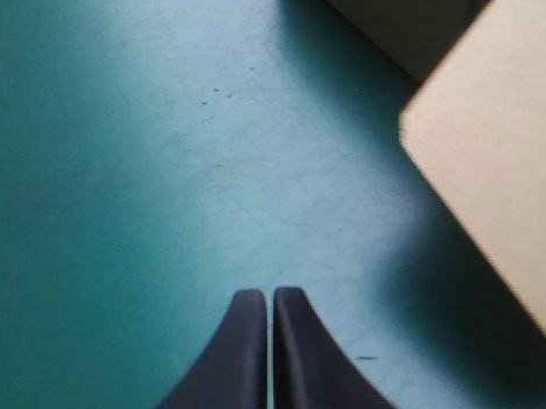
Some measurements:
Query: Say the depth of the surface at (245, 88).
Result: 14.4 inches.
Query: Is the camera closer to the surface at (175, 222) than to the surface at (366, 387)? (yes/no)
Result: No.
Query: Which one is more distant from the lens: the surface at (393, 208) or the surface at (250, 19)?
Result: The surface at (250, 19).
